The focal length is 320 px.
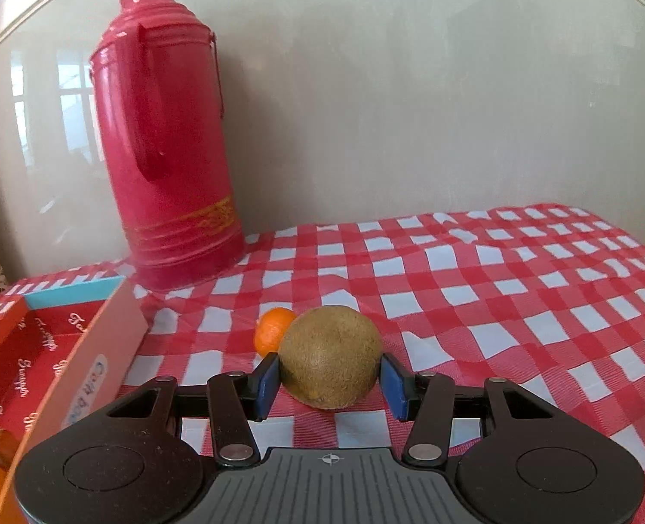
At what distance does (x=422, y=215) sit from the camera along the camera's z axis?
1.429ft

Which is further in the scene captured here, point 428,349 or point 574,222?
point 574,222

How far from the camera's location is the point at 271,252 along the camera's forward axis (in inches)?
14.71

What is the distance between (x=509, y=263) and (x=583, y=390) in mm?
169

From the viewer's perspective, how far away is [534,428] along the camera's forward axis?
5.7 cm

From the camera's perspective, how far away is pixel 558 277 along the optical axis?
0.260 metres

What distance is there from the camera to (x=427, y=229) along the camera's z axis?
0.391 meters

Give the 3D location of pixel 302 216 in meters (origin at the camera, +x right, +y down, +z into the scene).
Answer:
(-0.028, -0.065, 0.454)

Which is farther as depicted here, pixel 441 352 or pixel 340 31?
pixel 340 31

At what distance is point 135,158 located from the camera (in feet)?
0.812

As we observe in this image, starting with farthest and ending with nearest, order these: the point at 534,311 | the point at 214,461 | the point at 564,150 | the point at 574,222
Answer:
the point at 564,150
the point at 574,222
the point at 534,311
the point at 214,461

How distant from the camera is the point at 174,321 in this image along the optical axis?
0.269m

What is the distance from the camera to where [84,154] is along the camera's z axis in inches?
15.33

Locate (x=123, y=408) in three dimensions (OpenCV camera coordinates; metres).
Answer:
(-0.058, 0.041, 0.072)

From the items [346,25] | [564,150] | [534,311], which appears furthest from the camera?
[564,150]

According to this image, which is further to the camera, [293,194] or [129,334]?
[293,194]

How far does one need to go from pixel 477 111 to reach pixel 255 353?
429mm

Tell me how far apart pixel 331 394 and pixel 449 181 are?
0.398m

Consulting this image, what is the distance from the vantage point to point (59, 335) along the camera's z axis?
0.255m

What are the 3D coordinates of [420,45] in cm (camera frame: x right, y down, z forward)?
(13.0, -29.9, 35.2)

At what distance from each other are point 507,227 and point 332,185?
24.6 cm

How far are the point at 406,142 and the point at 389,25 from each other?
0.174 metres

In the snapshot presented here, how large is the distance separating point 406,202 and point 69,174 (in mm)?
553
